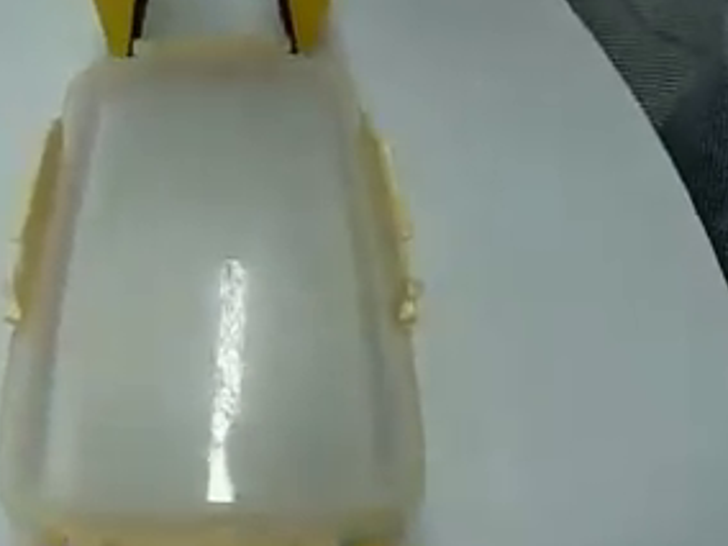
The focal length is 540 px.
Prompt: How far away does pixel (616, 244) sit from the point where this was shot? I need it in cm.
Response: 20.2 cm or so.

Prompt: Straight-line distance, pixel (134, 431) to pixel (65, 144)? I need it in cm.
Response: About 10.9 cm, straight-line.

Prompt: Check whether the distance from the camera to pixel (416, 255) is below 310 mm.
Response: yes

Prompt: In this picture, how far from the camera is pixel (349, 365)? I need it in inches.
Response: It's roughly 5.8 in from the lens.

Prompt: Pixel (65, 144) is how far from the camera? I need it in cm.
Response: 16.9 cm, roughly.

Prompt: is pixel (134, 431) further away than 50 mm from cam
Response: yes

